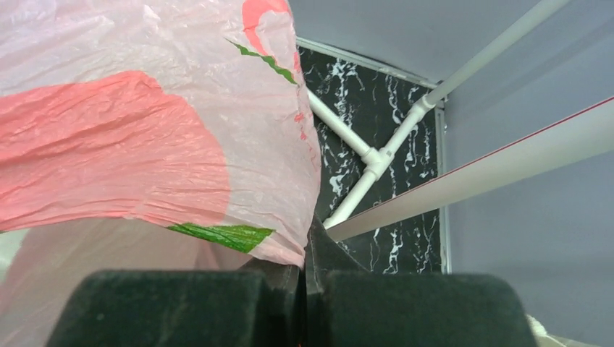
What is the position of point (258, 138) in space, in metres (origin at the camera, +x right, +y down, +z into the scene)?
(-0.015, -0.012, 0.097)

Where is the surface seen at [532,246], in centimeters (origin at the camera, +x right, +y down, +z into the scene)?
(37.0, 11.5, 51.0)

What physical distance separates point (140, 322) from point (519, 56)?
768 mm

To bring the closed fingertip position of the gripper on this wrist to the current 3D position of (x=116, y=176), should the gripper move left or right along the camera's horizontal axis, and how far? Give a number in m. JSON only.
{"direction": "left", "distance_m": 0.047}

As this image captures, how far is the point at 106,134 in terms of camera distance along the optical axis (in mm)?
82

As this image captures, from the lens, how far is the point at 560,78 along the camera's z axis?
524mm

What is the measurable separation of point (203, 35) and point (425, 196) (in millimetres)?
234

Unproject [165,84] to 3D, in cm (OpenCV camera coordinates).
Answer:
(-4.2, -2.7, 9.2)

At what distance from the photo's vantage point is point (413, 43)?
0.673 metres

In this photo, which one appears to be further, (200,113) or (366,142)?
(366,142)

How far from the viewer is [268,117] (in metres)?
0.101

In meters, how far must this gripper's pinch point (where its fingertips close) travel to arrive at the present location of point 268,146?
0.060

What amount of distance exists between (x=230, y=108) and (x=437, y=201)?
22.4 cm

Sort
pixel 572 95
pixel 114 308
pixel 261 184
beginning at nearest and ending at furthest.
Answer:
pixel 114 308 → pixel 261 184 → pixel 572 95

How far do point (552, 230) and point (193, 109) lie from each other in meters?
0.584

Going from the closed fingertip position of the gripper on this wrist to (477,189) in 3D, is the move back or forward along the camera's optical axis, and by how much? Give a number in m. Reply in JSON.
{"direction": "forward", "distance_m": 0.083}

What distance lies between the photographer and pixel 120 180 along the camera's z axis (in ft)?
0.262

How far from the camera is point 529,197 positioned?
1.748 ft

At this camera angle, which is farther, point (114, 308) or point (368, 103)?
point (368, 103)

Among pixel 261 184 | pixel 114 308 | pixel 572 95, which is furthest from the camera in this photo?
pixel 572 95

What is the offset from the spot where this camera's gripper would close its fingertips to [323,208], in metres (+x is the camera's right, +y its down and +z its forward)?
(0.031, 0.039, 0.424)

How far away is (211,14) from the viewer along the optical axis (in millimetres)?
105

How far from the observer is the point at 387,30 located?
0.647 m

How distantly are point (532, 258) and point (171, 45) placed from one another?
0.605 m

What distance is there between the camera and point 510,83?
61.9 centimetres

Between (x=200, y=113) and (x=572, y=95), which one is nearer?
(x=200, y=113)

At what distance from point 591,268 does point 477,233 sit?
201 millimetres
